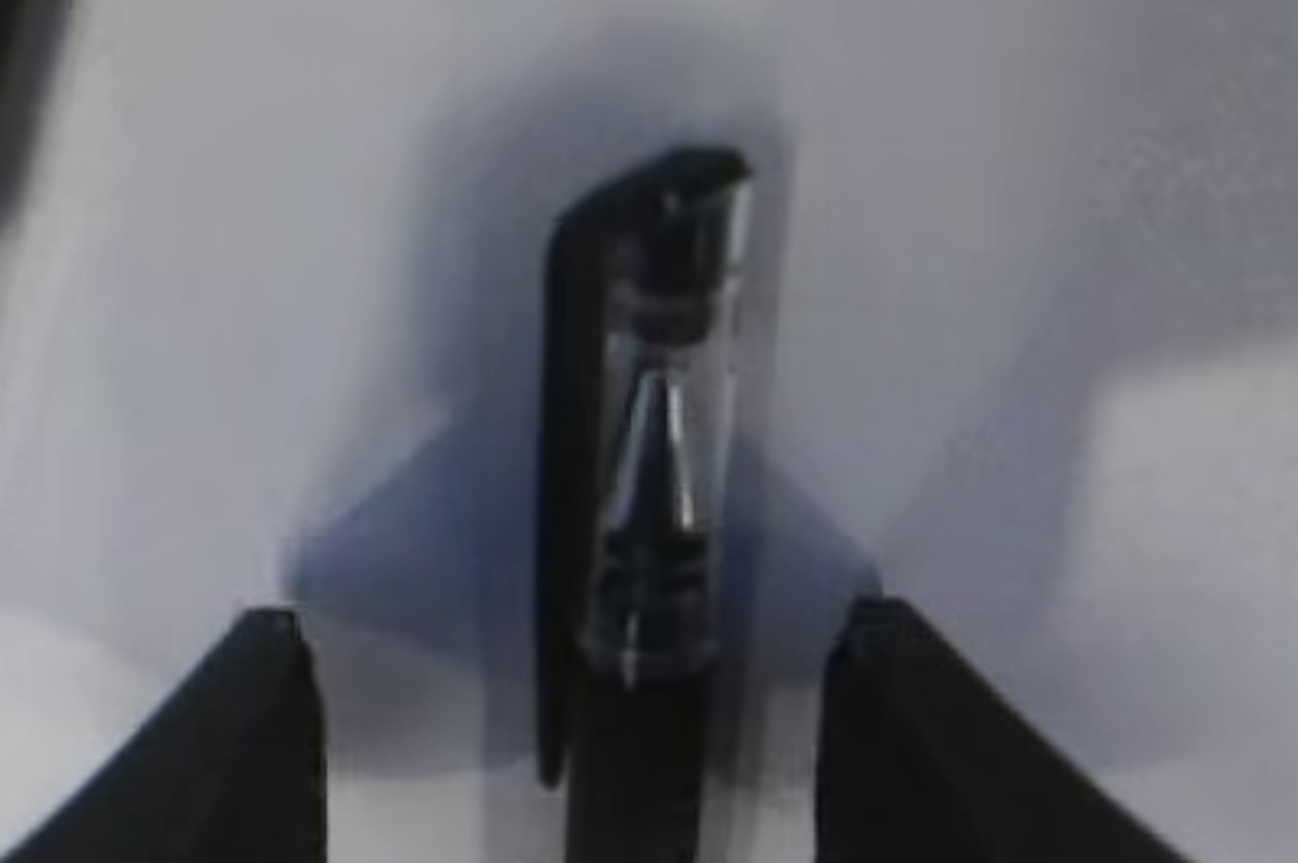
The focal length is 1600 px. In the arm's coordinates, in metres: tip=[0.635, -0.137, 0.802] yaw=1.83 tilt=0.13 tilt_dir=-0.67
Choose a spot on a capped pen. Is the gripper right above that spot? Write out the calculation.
Capped pen: pixel (645, 576)
Spot straight below the gripper: (560, 653)
Gap right in the picture ~ 0.006 m
Gap up in the picture ~ 0.012 m
Picture right, in the arm's axes = (cos(yaw), sin(yaw)) = (cos(1.83), sin(1.83)) = (-0.256, 0.967)
Picture up, in the arm's axes = (-sin(yaw), cos(yaw)) = (-0.967, -0.256)
Move = gap right * picture right + gap up * picture up = 0.006 * (-0.256, 0.967) + 0.012 * (-0.967, -0.256) = (-0.013, 0.003) m
Target = tip + move = (0.635, -0.137) + (-0.013, 0.003) = (0.622, -0.134) m
Distance to move = sqrt((-0.013)**2 + 0.003**2) = 0.013 m
Lined up (within 0.02 m)? 0.013 < 0.02, so yes
